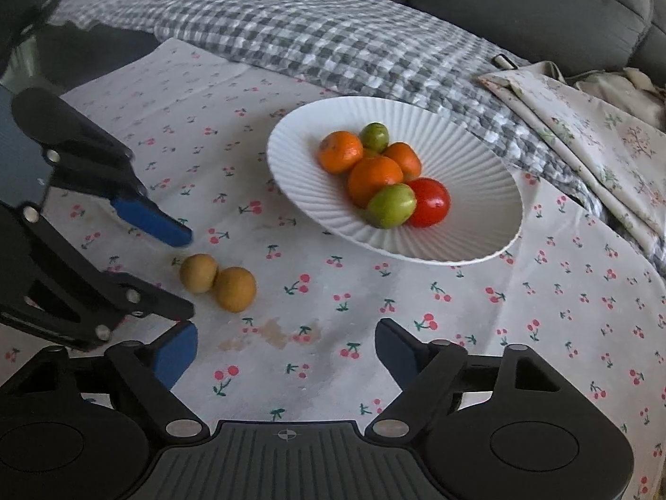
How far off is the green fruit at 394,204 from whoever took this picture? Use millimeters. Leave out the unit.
221
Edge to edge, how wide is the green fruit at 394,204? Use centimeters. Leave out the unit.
4
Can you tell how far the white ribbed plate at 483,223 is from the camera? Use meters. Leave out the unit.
0.24
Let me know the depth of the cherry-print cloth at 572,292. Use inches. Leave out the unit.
9
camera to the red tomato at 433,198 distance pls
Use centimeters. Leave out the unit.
23
